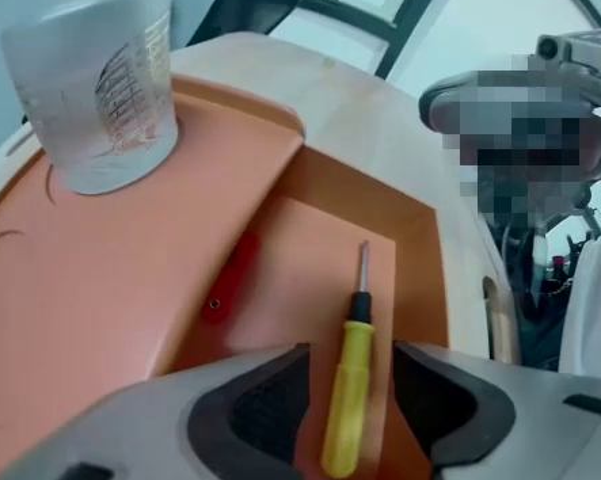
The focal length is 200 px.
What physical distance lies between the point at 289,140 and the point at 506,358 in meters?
0.319

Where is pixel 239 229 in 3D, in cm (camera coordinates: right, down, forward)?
(-2.7, -0.5, 9.2)

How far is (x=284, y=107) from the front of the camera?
0.120 m

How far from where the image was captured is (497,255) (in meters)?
0.224

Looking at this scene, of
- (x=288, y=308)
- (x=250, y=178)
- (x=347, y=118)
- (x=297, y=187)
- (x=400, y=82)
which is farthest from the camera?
(x=400, y=82)

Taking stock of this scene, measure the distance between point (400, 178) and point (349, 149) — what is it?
82 millimetres

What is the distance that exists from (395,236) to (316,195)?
81 millimetres

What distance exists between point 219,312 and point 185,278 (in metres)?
0.048

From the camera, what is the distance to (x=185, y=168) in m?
0.098

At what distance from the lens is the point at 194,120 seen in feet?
0.378

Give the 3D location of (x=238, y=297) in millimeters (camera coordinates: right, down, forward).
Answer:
(-40, 36, 129)

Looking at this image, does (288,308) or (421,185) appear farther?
(421,185)

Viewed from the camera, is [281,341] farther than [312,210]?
No

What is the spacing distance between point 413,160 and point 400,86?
1.068 meters

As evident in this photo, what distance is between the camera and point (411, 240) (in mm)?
155

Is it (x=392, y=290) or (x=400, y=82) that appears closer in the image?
(x=392, y=290)

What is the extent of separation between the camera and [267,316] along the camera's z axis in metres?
0.127

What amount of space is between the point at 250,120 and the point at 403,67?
127.8cm

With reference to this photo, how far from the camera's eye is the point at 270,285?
0.450ft

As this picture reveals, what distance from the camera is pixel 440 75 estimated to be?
0.780 metres

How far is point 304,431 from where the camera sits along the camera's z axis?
0.327ft

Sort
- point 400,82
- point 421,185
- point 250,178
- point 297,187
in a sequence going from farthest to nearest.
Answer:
point 400,82, point 421,185, point 297,187, point 250,178

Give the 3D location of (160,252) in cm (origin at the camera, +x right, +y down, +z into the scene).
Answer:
(-5.7, 0.5, 7.9)
